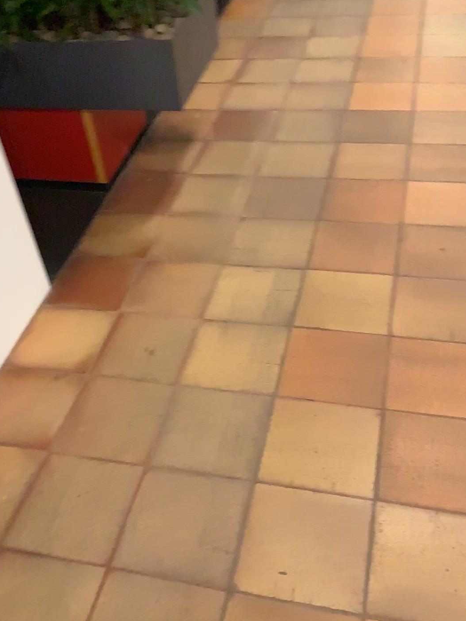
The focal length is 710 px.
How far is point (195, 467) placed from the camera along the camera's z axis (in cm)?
159

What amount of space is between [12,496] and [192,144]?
61.9 inches

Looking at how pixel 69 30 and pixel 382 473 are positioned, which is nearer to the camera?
pixel 382 473

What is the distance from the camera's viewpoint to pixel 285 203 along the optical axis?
235 centimetres

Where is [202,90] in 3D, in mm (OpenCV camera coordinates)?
(-132, -943, 3037)

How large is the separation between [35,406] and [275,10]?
2.76 metres

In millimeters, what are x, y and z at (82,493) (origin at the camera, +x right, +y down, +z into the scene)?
(-332, 404, 1554)

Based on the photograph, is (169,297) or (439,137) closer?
(169,297)

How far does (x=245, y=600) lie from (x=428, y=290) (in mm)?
1004

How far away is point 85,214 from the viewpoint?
241 cm

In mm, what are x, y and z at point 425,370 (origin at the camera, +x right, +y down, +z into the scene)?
(468, 146, 1746)

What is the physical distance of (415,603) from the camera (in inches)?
51.8

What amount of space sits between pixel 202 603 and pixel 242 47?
2.73 metres

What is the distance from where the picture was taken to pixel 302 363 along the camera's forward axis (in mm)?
1793

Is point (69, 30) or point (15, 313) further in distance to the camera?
point (69, 30)

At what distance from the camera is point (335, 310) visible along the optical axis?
1.93 meters

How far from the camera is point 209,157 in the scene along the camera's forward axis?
8.56 ft

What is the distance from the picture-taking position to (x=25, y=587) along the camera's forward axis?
4.59 feet

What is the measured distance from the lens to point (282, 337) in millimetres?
1872

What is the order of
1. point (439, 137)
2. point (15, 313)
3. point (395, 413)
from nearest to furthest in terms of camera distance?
1. point (395, 413)
2. point (15, 313)
3. point (439, 137)

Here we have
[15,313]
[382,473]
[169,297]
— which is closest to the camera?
[382,473]

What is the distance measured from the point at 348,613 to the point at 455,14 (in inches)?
119

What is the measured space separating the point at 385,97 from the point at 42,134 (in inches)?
53.4
